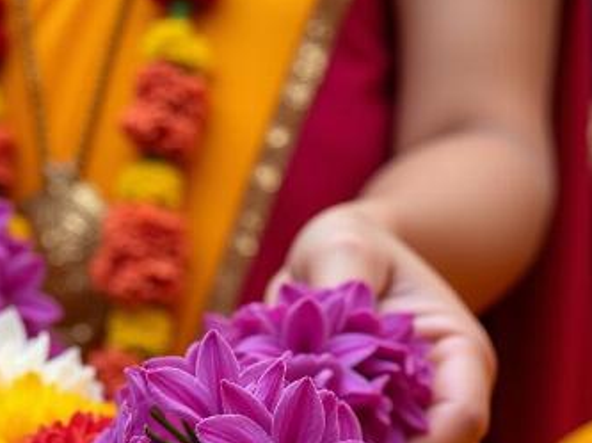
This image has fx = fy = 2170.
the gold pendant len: 9cm
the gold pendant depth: 105cm
